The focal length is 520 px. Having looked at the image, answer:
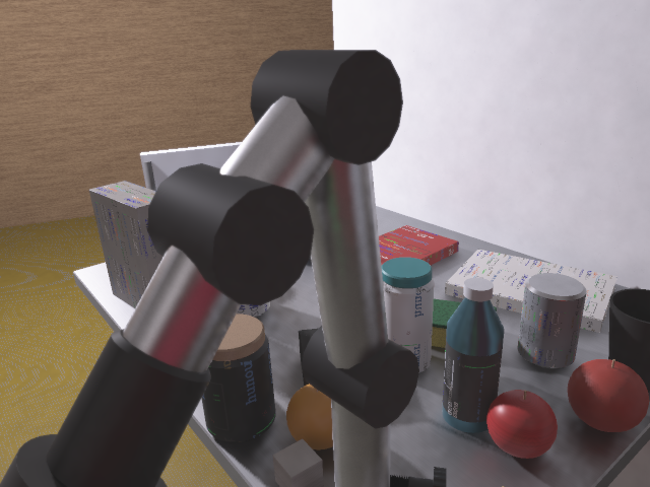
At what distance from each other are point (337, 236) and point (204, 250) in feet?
0.337

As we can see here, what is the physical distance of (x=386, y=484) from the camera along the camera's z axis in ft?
1.381

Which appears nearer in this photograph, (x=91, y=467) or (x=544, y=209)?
(x=91, y=467)

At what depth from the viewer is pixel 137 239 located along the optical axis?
79.1 centimetres

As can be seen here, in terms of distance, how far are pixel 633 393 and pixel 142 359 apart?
0.522 meters

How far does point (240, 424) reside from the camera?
574mm

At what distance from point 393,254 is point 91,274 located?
0.597 metres

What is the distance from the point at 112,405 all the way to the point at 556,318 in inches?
22.54

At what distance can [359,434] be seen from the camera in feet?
1.276

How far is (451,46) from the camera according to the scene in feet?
3.372

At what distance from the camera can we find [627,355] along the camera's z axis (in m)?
0.632

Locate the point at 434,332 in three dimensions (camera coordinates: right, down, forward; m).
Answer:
(0.156, 0.127, 0.737)

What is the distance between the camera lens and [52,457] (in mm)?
242

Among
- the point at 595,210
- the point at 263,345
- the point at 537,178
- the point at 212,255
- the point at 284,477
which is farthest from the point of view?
the point at 537,178

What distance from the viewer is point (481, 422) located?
583 mm

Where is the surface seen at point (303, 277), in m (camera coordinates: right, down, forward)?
(-0.041, 0.064, 0.973)

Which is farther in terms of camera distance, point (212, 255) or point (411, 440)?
point (411, 440)
